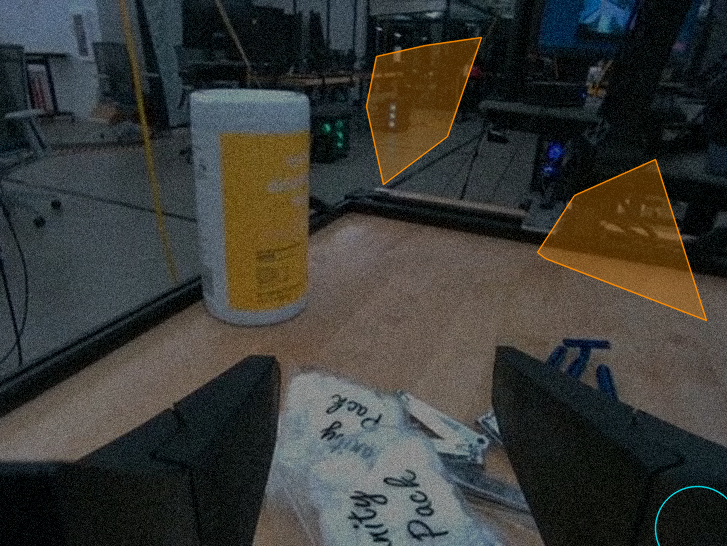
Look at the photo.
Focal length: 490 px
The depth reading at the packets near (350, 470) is 0.249 m.
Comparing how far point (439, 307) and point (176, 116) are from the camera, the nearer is point (439, 307).
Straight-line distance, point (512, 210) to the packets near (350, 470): 0.678 m.
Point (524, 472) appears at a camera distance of 0.091 m.
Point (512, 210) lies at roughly 0.841 m from the camera.
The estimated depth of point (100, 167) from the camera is 4.201 m.
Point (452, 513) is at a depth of 0.241 m.
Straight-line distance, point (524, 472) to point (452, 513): 0.171 m.
